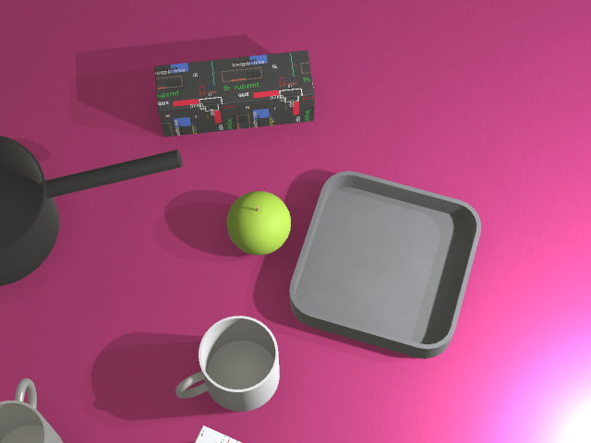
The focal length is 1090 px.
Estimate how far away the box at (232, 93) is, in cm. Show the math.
Real size ≈ 20.0 cm
Edges: (157, 101), (312, 85)
Size in the image = √((312 − 157)² + (101 − 85)²) = 156 px
Distance = focal length × real size ÷ size in the image = 1090 × 20.0 ÷ 156 = 139.7 cm
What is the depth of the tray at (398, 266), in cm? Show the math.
Real size ≈ 20.4 cm
Edges: (304, 240), (465, 286)
Size in the image = √((465 − 304)² + (286 − 240)²) = 167 px
Distance = focal length × real size ÷ size in the image = 1090 × 20.4 ÷ 167 = 133.1 cm
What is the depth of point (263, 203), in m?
1.333
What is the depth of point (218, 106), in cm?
139.9
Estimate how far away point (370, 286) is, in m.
1.361
